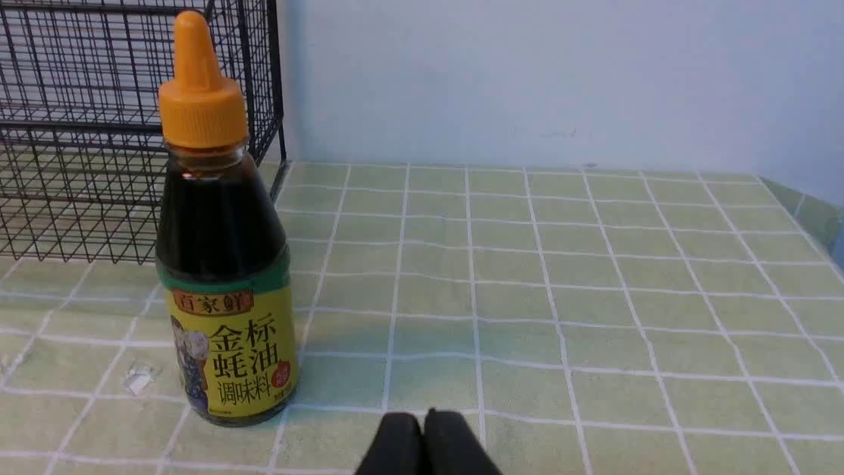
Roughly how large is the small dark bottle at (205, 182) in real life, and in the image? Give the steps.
True size ≈ 16.6 cm
Endpoints: (175, 42), (258, 421)
Apparent size = sqrt((258 - 175)^2 + (421 - 42)^2) = 388 px
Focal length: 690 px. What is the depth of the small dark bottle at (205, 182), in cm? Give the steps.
Distance = focal length * true size / apparent size = 690 * 16.6 / 388 = 29.5 cm
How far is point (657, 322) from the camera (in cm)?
39.7
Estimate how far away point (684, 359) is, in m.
0.372
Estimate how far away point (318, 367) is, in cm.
35.5
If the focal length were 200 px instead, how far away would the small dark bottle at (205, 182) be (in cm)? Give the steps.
Distance = focal length * true size / apparent size = 200 * 16.6 / 388 = 8.6 cm
